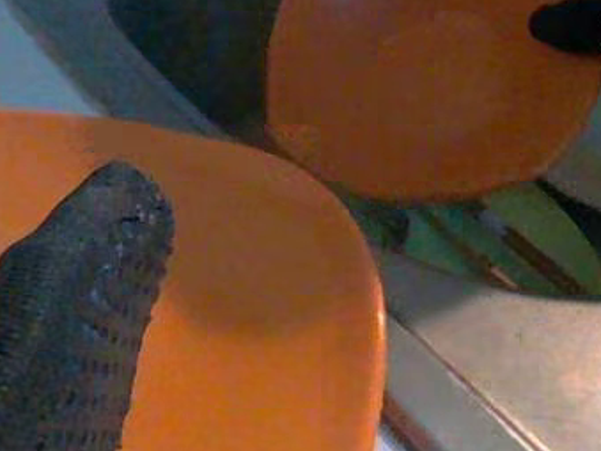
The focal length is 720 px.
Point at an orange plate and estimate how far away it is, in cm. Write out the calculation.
Position in the image: (413, 89)
Edges: (270, 47), (548, 47)
Apparent size = 548 - 270 = 278 px
Real size ~ 16.1 cm
Depth = focal length * real size / apparent size = 720 * 16.1 / 278 = 41.7 cm
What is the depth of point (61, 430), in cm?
6.7
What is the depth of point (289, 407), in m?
0.16
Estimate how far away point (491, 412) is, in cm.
17.5
